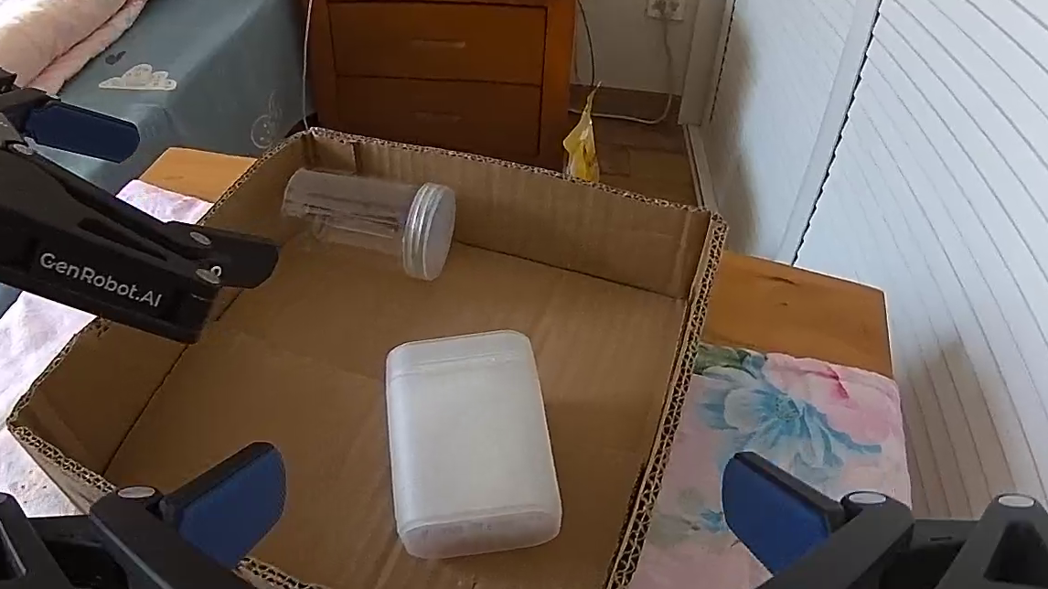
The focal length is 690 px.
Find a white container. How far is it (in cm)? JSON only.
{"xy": [475, 484], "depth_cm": 24.7}
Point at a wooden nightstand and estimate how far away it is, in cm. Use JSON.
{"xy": [445, 42], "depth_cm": 110.1}
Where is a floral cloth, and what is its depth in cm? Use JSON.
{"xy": [827, 422], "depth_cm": 33.0}
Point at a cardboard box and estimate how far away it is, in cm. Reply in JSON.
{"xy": [598, 273], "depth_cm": 38.9}
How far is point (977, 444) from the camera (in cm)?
38.7
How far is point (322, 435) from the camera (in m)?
0.310
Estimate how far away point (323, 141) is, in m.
0.395
